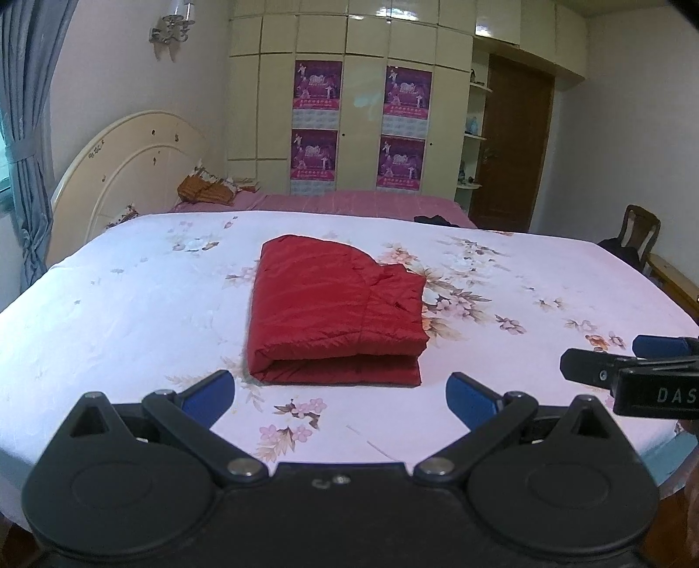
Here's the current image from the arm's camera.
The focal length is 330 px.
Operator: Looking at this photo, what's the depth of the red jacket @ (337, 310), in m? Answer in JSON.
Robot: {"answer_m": 0.394}
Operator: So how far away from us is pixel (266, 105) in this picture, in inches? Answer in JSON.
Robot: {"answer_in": 90.0}
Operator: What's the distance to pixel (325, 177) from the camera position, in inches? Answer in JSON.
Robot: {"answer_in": 103.9}
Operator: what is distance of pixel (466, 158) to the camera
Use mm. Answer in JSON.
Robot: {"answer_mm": 2894}
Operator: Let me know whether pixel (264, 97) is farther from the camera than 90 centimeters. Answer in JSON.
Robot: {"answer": true}
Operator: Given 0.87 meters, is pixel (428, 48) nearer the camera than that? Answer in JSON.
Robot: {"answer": false}
